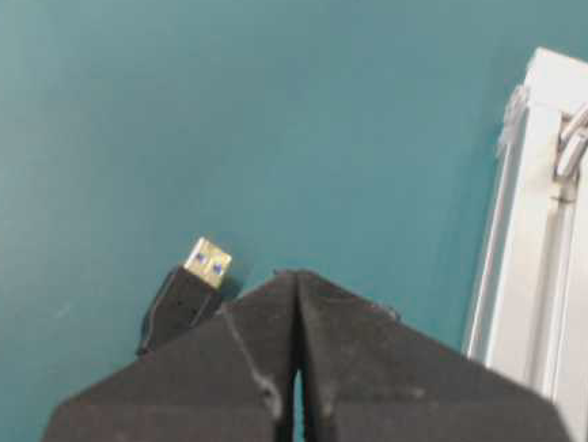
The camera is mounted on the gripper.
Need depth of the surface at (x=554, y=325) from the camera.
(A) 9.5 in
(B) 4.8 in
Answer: A
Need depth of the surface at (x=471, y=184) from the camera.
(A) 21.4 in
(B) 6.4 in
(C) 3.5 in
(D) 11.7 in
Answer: D
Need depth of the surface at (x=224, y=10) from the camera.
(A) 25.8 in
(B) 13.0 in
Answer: B
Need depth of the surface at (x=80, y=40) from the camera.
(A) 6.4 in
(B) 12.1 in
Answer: B
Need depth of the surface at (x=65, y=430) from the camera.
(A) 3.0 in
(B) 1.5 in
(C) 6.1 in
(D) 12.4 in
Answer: A
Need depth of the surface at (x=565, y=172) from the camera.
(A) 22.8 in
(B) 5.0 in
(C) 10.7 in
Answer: C
